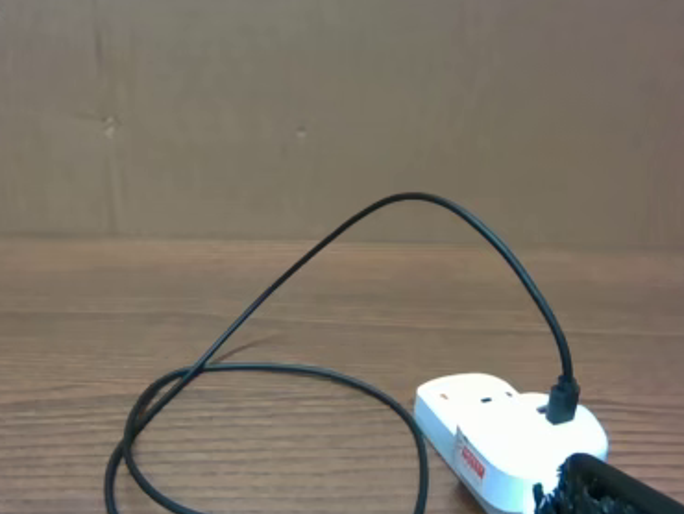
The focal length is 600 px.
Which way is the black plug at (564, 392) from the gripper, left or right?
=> right
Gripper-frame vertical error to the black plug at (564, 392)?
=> 10.5 cm down
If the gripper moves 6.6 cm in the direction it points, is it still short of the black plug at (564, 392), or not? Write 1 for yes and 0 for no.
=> 1
